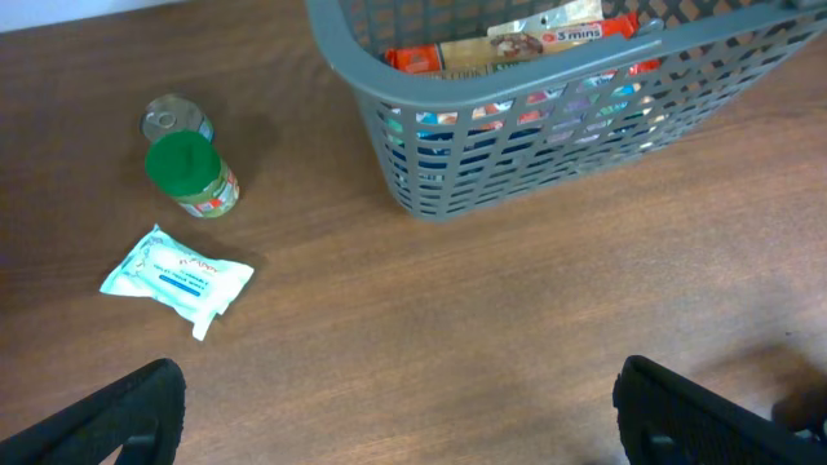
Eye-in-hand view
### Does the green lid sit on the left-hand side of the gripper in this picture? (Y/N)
Y

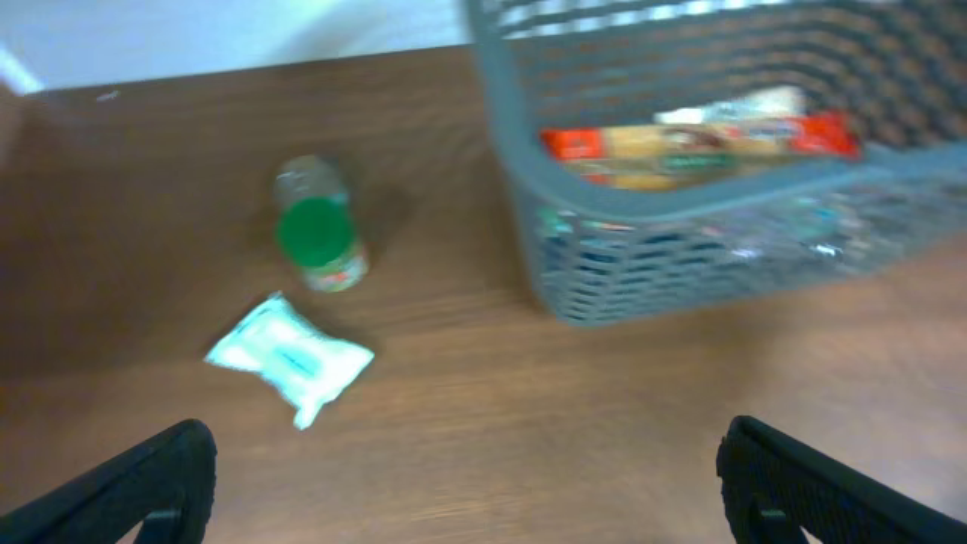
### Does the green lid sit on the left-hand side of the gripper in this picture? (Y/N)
Y

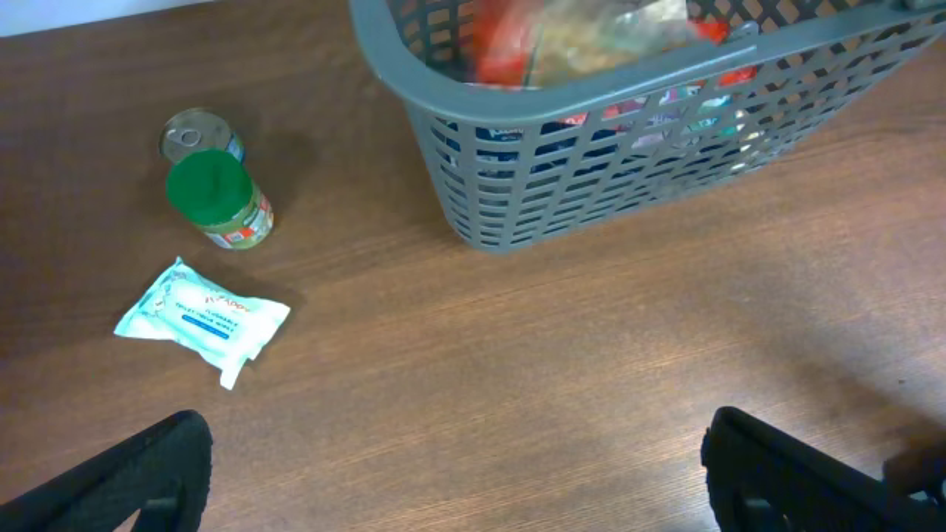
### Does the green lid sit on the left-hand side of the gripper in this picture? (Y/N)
Y

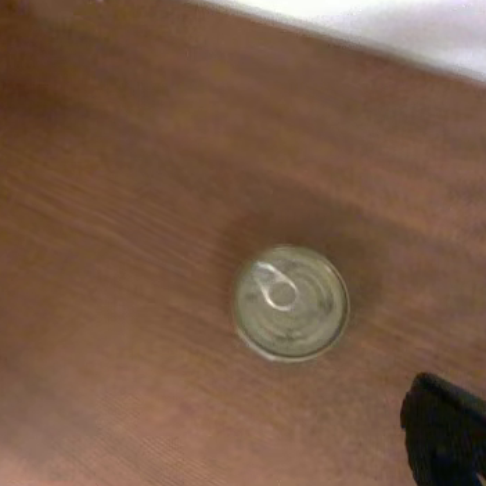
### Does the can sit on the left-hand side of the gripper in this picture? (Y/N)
N

